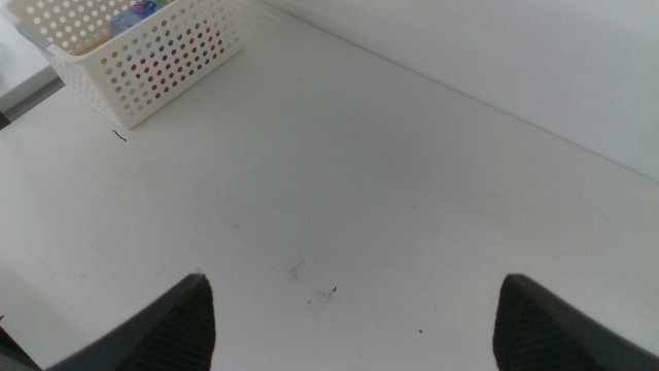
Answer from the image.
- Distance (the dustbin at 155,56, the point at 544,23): 47.9 cm
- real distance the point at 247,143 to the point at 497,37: 35.2 cm
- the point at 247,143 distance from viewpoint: 63.6 cm
